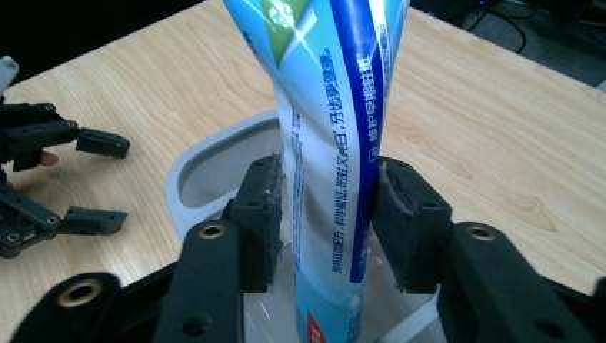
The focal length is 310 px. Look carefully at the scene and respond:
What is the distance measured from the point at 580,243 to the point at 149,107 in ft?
1.296

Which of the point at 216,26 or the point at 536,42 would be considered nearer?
the point at 216,26

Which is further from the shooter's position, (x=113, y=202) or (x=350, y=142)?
(x=113, y=202)

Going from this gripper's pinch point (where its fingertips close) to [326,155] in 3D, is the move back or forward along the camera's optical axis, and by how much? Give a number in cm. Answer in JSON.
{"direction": "back", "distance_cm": 2.8}

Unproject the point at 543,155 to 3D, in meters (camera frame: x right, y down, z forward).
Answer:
(0.205, -0.014, 0.262)

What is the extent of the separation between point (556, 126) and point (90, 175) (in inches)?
16.80

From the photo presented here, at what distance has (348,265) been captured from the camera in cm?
9.9

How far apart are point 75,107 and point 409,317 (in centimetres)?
38.6

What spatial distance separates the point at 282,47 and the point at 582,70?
162.5 centimetres

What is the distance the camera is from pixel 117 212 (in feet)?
0.777

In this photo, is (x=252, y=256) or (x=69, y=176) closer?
(x=252, y=256)

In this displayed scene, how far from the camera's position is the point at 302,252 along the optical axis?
109mm

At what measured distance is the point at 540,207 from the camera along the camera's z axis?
0.774 feet

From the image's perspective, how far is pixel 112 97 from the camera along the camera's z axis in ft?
1.119

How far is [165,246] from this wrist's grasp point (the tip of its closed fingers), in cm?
18.3

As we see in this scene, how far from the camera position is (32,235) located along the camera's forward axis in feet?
0.663

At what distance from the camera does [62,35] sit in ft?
1.721

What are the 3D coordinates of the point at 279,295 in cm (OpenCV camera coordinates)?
(-1.6, 8.4, 21.0)

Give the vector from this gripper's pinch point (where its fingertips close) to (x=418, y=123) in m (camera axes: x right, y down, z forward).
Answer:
(0.099, -0.051, 0.178)

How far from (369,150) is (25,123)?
28.1cm

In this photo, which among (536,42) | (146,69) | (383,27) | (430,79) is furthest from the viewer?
(536,42)

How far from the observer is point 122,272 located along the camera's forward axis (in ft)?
0.759

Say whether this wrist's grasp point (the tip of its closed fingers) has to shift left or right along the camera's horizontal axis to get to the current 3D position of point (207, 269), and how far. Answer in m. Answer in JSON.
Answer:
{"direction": "left", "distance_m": 0.026}

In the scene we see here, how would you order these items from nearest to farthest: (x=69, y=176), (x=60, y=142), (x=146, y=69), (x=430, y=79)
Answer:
(x=60, y=142)
(x=69, y=176)
(x=430, y=79)
(x=146, y=69)

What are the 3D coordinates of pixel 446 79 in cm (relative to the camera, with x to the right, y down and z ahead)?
(14.9, -9.5, 32.0)

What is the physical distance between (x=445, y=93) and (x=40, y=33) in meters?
0.625

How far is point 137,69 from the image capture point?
36.7cm
